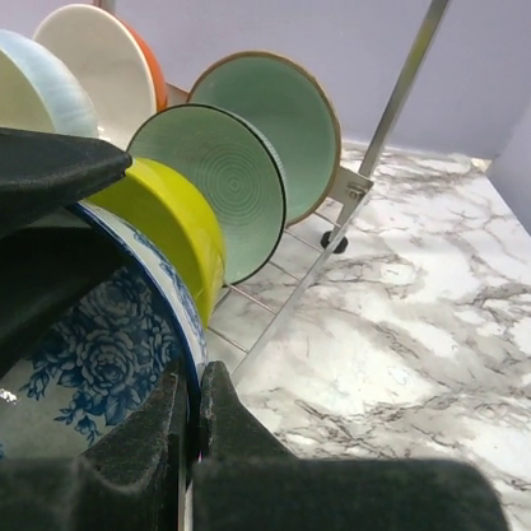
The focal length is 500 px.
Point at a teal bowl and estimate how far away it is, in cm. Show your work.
Location: (259, 85)
Edges: (226, 57), (330, 187)
Size in the image = sqrt((330 - 226)^2 + (187 - 57)^2) = 166 px
Actual size ≈ 10.4 cm
Depth = focal length * actual size / size in the image = 500 * 10.4 / 166 = 31.3 cm
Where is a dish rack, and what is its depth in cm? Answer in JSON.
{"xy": [352, 187], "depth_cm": 36.5}
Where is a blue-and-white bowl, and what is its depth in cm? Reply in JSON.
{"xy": [97, 366], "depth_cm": 19.0}
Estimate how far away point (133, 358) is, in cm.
18.1
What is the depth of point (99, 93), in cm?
34.2
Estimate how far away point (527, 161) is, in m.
0.577
